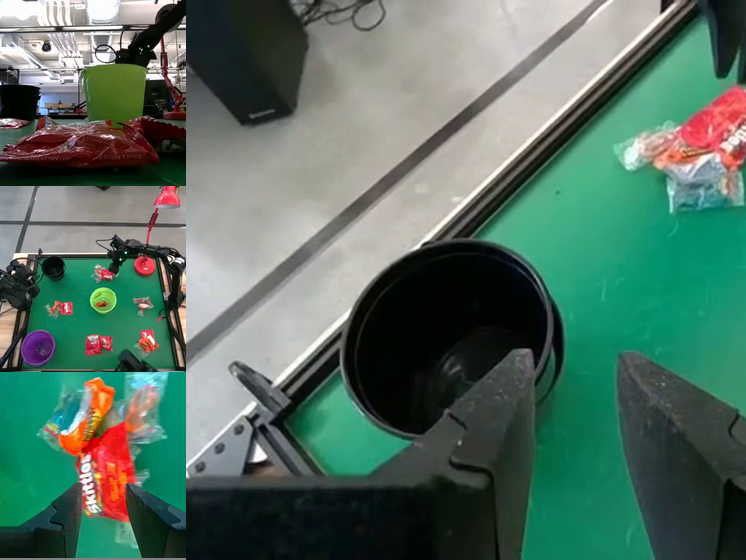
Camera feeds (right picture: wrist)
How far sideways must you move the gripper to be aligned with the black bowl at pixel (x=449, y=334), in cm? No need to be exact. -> left by 8 cm
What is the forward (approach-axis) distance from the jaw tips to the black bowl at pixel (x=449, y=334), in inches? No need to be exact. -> approximately 12 in
